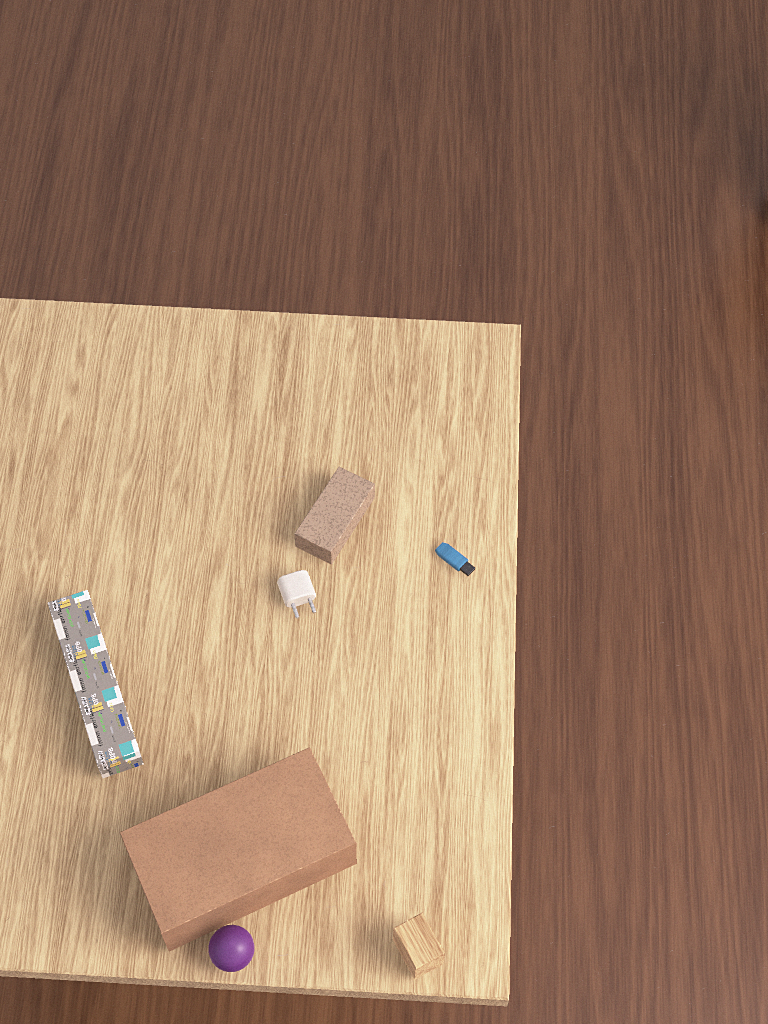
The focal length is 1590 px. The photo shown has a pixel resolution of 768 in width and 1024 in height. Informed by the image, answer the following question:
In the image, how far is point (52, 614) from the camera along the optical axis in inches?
65.64

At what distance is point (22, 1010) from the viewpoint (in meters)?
2.176

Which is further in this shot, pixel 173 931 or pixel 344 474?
pixel 344 474

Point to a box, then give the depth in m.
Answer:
[95, 684], 1.629 m

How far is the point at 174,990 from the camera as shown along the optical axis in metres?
2.191

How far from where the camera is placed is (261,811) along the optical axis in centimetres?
153.4

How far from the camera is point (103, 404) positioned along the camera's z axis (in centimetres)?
184.3

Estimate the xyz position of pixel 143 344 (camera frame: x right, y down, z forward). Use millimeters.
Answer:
(-285, -198, 1885)

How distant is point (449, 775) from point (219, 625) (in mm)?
296

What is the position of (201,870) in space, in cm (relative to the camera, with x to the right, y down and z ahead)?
(-17.3, 33.9, 150.5)

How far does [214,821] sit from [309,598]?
0.932 feet

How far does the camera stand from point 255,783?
60.95 inches

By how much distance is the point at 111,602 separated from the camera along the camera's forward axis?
1.718 metres

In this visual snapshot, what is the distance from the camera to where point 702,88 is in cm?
302.1

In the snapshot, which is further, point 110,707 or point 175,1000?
point 175,1000

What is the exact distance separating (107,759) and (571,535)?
1136 mm

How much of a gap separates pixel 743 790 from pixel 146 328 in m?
1.118

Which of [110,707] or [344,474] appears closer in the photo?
[110,707]
